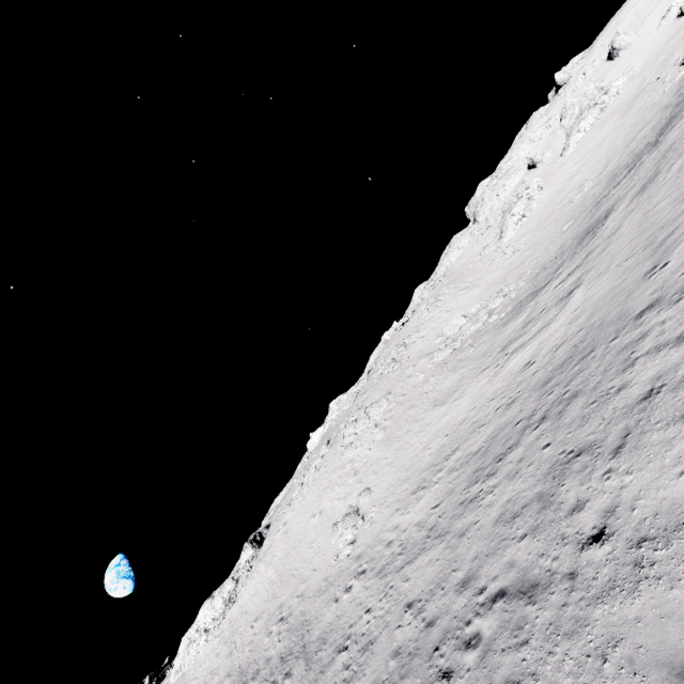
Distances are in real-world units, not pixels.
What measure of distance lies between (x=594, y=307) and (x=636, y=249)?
11.6 feet

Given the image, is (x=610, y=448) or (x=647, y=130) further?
(x=647, y=130)

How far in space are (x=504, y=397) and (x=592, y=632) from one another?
1254cm

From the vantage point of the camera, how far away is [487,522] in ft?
38.1

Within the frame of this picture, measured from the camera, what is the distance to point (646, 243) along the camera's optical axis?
15648 millimetres

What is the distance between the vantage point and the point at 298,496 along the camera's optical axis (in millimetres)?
38469

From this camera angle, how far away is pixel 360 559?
19406mm

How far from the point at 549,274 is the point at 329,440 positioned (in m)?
29.5

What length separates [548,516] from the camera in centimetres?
917

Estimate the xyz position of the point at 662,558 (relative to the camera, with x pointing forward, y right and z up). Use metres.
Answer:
(6.02, 5.64, -3.81)

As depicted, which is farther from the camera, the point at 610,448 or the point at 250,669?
the point at 250,669

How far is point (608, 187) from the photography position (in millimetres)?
30016

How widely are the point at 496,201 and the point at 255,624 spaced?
66257 mm

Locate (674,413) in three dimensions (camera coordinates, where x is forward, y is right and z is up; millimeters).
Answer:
(7977, 7765, -1658)

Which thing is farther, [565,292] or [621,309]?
[565,292]

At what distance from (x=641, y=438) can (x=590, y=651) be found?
4.81 metres

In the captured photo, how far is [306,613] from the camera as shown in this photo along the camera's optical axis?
793 inches

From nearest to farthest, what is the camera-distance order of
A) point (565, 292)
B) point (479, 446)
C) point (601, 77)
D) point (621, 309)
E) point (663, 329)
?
point (663, 329) → point (621, 309) → point (479, 446) → point (565, 292) → point (601, 77)

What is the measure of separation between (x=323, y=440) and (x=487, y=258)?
109ft

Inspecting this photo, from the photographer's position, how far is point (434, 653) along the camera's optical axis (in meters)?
9.47

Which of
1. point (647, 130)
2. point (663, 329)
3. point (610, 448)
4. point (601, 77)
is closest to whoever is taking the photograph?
point (610, 448)

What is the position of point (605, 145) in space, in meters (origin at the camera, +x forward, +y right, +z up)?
(39.31, 30.28, 22.54)

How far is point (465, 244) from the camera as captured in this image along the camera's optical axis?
61250 mm
